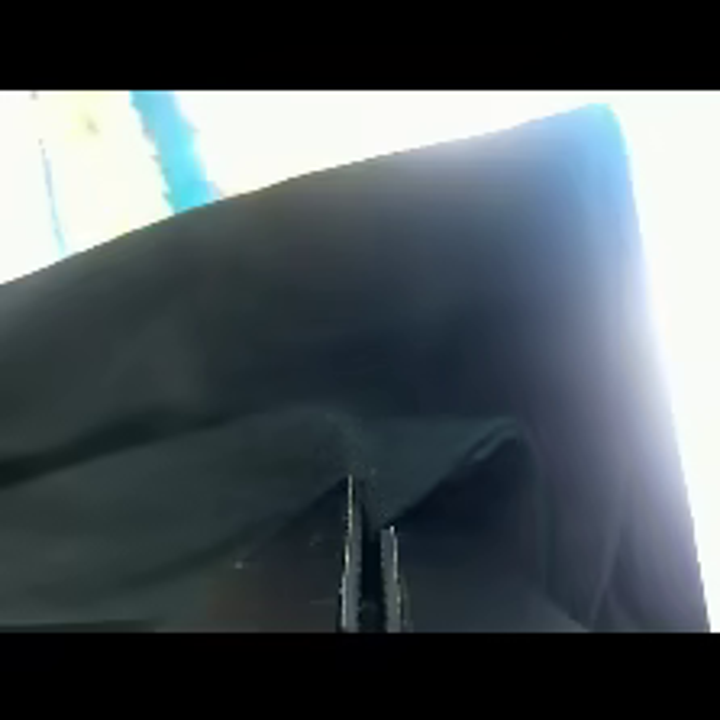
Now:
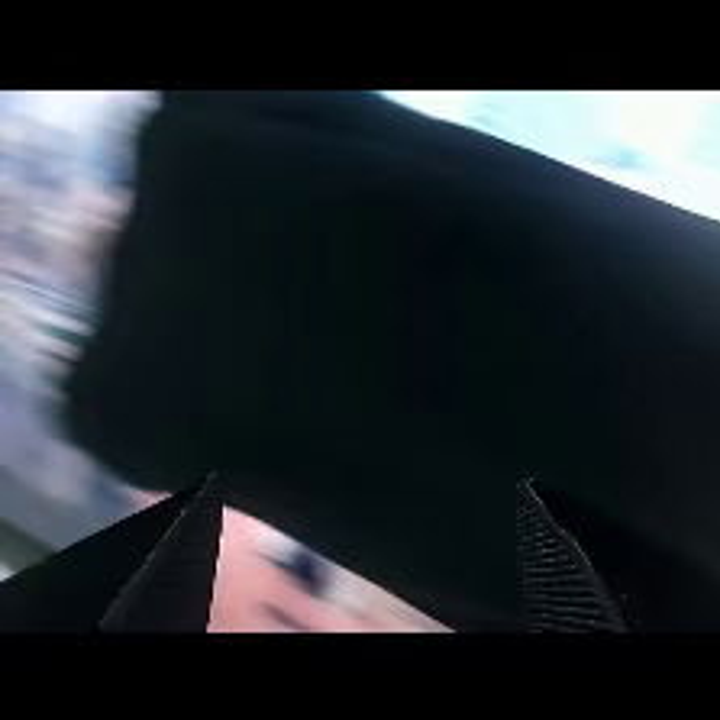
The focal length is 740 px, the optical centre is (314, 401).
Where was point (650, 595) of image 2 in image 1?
on the gripper
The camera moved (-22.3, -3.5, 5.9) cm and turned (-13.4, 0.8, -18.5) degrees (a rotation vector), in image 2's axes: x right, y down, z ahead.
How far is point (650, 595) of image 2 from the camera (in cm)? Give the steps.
Same point in image 1: it moves with the camera, so can't triangulate
Depth by eye: about 10.5 cm
